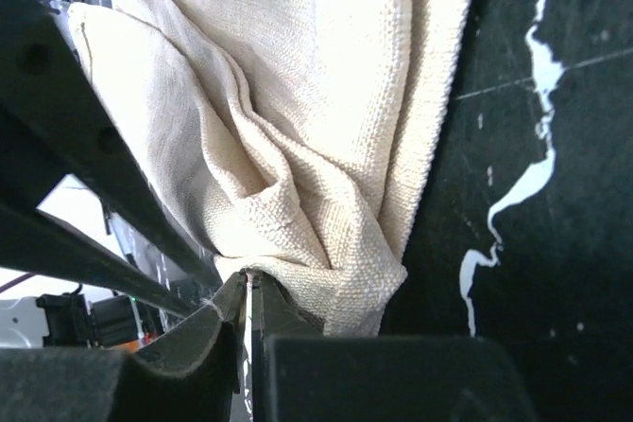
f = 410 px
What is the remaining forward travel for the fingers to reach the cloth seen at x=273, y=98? ~1.9 cm
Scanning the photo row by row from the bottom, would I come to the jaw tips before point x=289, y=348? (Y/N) N
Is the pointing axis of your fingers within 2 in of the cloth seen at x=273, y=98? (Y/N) N
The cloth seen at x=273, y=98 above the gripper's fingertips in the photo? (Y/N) Y
